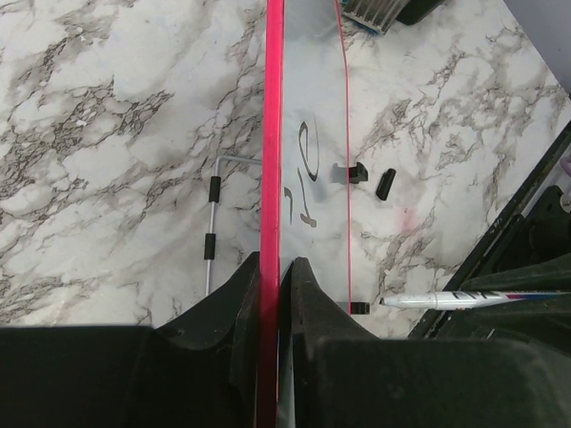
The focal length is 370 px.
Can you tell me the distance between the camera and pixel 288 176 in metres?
0.139

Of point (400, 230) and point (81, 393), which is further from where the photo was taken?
point (400, 230)

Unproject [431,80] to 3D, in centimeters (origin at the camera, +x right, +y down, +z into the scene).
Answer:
(20.4, -18.7, 51.9)

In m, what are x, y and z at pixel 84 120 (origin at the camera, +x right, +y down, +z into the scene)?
(-0.189, -0.088, 0.351)

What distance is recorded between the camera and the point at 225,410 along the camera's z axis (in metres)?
0.068

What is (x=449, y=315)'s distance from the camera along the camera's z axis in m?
0.464

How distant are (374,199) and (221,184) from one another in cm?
18.5

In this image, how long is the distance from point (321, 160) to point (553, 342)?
0.529 ft

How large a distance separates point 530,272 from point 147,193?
1.033 ft

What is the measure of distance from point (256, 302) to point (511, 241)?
524mm

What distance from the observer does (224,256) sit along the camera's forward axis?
1.227ft

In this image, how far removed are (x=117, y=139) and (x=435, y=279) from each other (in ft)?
1.296

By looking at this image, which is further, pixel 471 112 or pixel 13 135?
pixel 471 112

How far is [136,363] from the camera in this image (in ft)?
0.119

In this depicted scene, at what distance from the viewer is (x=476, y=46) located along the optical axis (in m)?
0.566

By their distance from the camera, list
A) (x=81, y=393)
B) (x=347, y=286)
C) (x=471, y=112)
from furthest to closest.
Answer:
(x=471, y=112) → (x=347, y=286) → (x=81, y=393)

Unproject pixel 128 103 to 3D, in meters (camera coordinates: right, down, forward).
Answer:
(-0.154, -0.109, 0.368)

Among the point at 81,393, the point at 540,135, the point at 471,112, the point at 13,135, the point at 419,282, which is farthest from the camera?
the point at 540,135

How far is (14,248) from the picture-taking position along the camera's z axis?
31.5 centimetres

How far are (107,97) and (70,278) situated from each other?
0.174m

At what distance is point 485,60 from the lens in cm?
56.7

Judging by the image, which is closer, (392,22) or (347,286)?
(347,286)

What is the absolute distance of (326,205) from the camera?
233 millimetres
